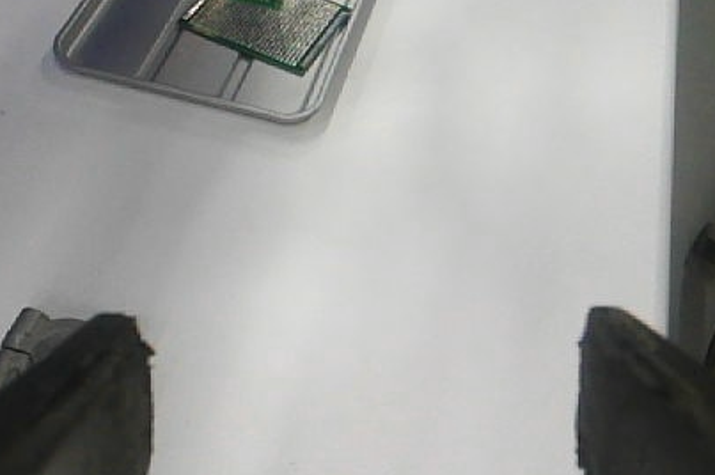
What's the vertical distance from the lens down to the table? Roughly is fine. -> 13 inches
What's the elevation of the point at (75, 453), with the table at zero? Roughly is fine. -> 10 inches
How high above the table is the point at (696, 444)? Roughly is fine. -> 10 inches
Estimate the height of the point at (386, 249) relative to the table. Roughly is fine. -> 0 inches
